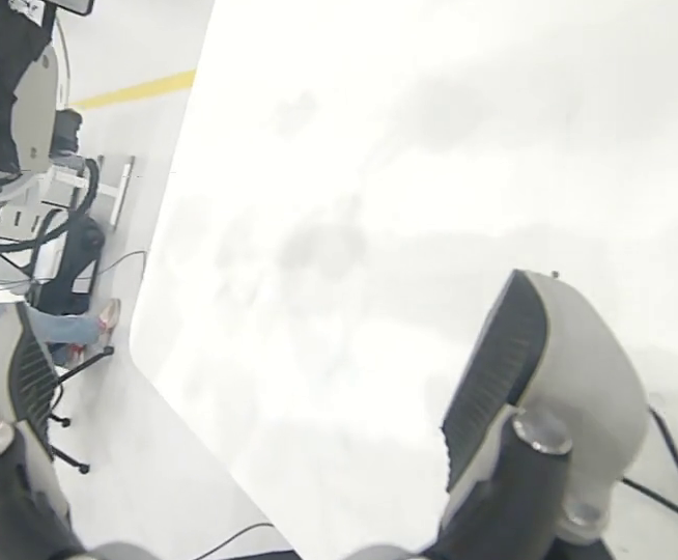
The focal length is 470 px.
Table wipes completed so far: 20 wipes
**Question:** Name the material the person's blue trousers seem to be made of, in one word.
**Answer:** Denim

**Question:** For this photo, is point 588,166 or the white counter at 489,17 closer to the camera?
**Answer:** Point 588,166.

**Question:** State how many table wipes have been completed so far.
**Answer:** So far, 20 wipes have been completed.

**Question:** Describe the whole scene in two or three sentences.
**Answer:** A large, empty white surface fills most of the view, with grey and black gripper parts reaching in from the bottom corners. On the left, a person in blue trousers is partly visible near some equipment and black cables. The floor is pale and has a yellow stripe across it.

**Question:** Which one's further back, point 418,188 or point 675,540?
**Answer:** Point 418,188.

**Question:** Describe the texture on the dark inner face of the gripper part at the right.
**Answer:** It has a row of fine parallel ridges.

